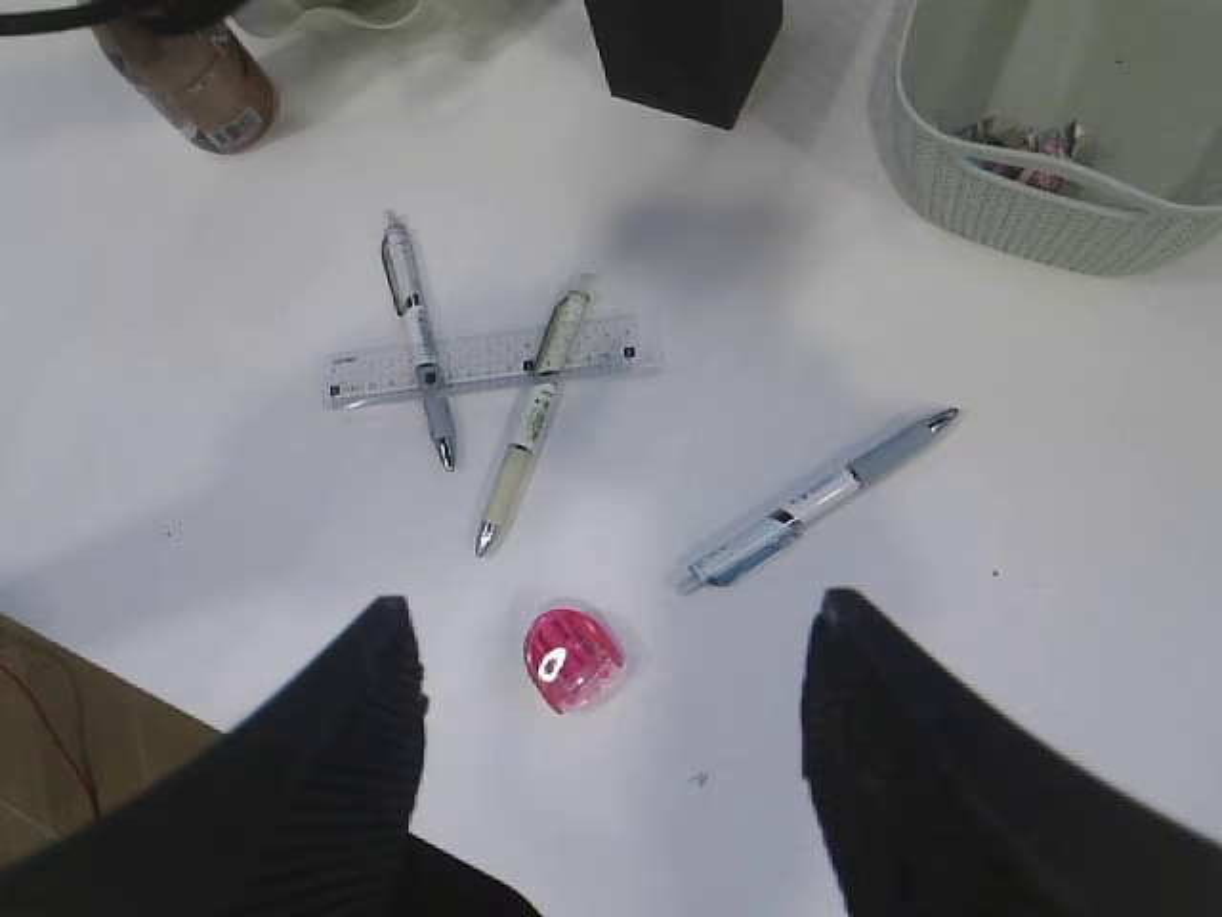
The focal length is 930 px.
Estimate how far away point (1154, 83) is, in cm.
44.9
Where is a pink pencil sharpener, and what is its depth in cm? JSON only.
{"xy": [575, 658], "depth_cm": 40.6}
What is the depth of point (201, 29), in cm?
46.8
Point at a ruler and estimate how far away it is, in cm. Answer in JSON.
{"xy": [371, 377], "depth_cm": 47.2}
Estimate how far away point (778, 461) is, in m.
0.432
